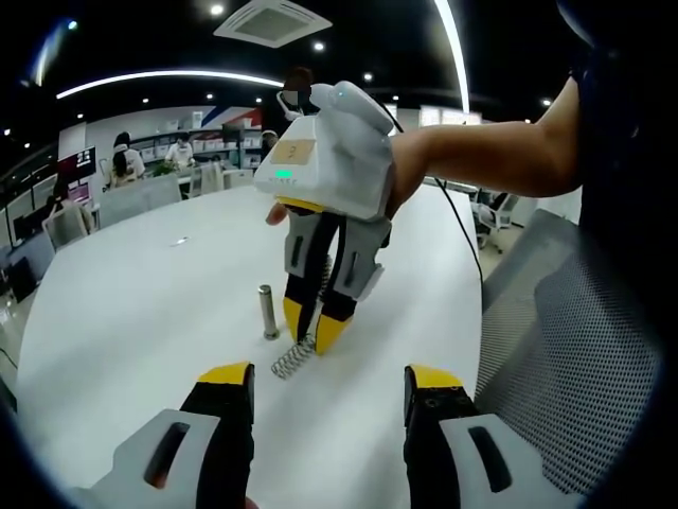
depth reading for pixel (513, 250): 28 cm
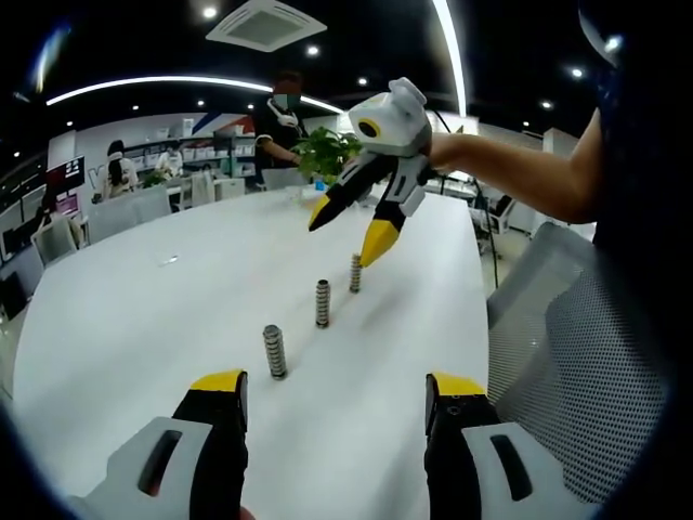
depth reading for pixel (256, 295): 31 cm
